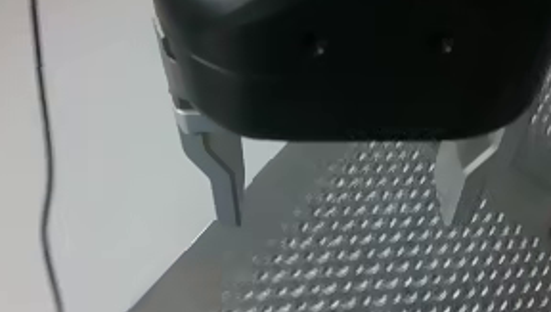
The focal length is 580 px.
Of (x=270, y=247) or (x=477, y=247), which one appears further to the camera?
(x=477, y=247)

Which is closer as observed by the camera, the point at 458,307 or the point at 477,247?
the point at 458,307

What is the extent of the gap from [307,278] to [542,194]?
0.887 ft

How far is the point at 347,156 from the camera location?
552mm

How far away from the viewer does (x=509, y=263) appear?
20.70 inches

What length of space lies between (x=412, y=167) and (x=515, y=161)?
0.118 meters

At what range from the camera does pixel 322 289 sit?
47.3 cm

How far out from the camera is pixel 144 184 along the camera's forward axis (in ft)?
1.676

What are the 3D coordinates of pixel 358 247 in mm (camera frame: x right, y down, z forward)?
(73, 80, 502)

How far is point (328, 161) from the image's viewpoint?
54.4 centimetres

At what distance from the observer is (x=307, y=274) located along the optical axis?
18.85 inches

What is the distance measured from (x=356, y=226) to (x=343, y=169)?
0.060 meters

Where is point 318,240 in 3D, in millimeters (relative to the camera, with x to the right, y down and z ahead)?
(37, 73, 499)

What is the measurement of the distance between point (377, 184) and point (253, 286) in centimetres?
16.0

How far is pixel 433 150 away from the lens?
578 millimetres

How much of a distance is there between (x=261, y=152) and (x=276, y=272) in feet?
0.396

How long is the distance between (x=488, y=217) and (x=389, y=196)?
0.101 m

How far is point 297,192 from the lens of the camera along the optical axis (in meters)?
0.520

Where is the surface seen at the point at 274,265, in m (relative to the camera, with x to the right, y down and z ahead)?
(-0.001, 0.090, 0.477)

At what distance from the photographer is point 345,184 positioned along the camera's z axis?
0.535 m
